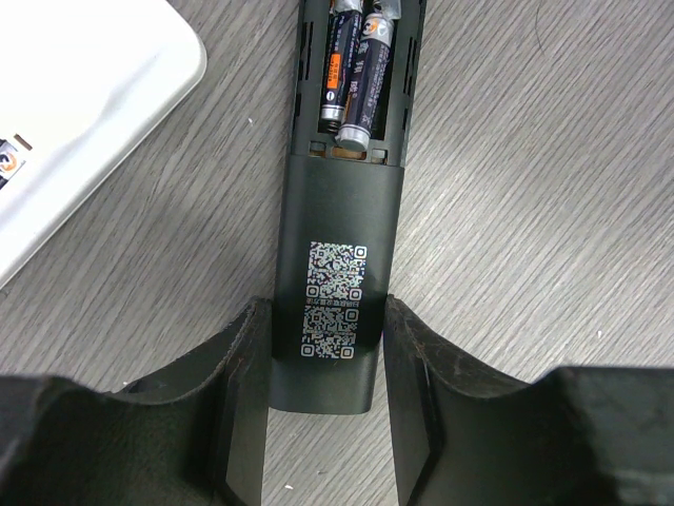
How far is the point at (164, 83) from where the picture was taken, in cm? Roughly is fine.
12 cm

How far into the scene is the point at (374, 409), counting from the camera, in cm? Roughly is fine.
17 cm

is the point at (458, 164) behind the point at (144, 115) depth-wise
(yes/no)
yes

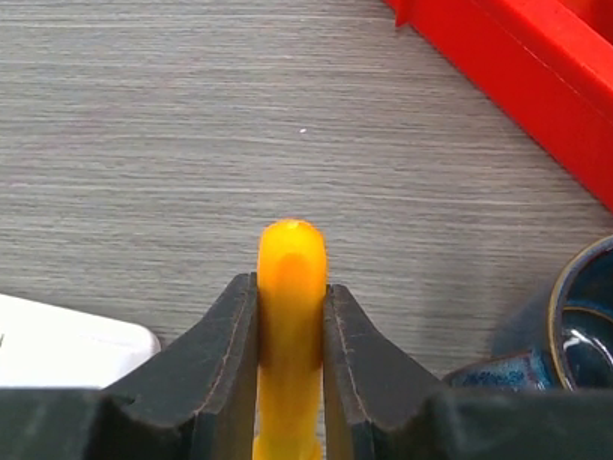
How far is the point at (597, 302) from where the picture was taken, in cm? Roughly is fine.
21 cm

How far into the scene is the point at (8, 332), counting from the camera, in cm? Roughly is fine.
22 cm

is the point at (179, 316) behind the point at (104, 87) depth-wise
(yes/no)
no

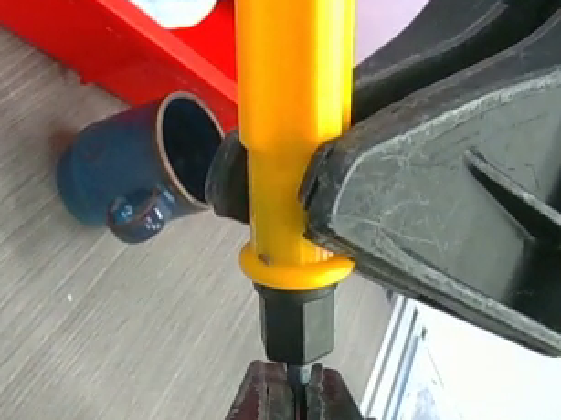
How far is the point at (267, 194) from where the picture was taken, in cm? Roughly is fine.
11 cm

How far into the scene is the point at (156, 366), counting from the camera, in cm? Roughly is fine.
44 cm

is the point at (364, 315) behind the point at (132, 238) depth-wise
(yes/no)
yes

